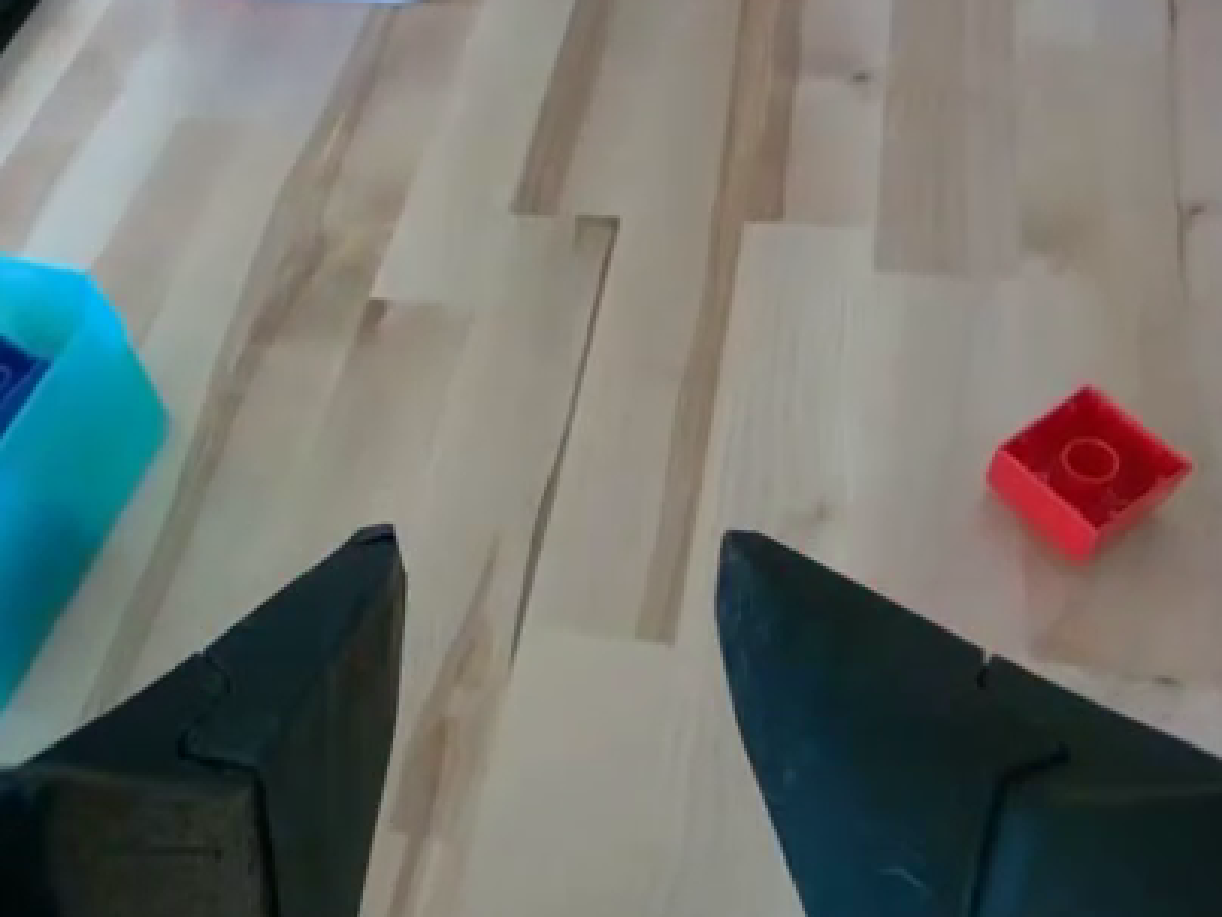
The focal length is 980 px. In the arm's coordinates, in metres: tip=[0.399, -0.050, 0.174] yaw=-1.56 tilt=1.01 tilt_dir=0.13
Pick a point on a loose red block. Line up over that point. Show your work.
Loose red block: pixel (1090, 473)
Going straight down, the gripper lands at: (646, 883)
Gap right in the picture ≈ 0.126 m
Gap up in the picture ≈ 0.089 m
Picture right, in the arm's axes = (cos(yaw), sin(yaw)) = (cos(-1.56), sin(-1.56)) = (0.011, -1.000)
Picture up, in the arm's axes = (-sin(yaw), cos(yaw)) = (1.000, 0.011)
Move = gap right × picture right + gap up × picture up = 0.126 × (0.011, -1.000) + 0.089 × (1.000, 0.011) = (0.090, -0.125) m
New position = tip + move = (0.399, -0.050) + (0.090, -0.125) = (0.489, -0.175) m
Length of the move = √(0.090² + (-0.125)²) = 0.154 m
Lined up already (within 0.02 m)? 0.154 ≥ 0.02, so no
